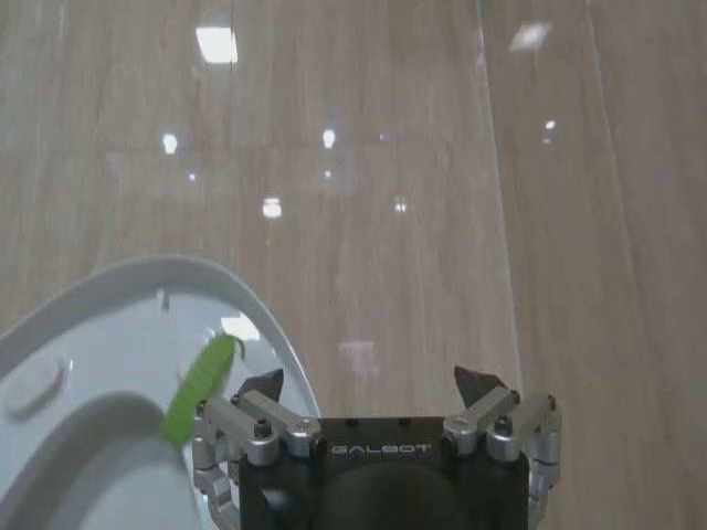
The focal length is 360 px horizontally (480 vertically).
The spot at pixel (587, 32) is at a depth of 42.0 cm.
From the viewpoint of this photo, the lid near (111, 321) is 29.9 cm away.
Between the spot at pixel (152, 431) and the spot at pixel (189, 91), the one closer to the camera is the spot at pixel (152, 431).
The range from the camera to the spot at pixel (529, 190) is 55.2 cm.
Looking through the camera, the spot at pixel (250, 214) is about 59.3 cm away.
